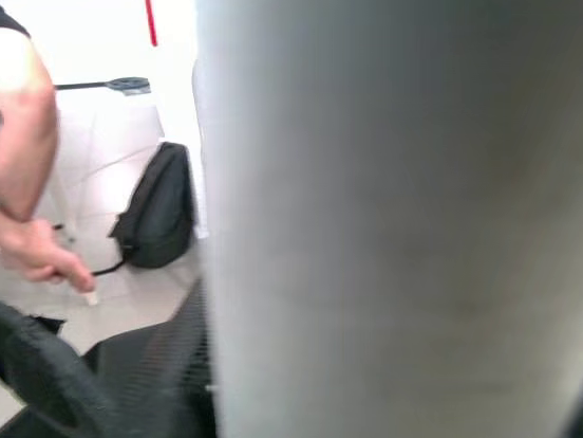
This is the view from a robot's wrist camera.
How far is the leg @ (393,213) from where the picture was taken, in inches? 1.8
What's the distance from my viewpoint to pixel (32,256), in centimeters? 88.3
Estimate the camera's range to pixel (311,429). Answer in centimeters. 6.1
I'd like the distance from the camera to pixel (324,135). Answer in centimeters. 4.5
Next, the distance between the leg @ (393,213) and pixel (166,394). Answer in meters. 0.042
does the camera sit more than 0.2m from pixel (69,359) Nope
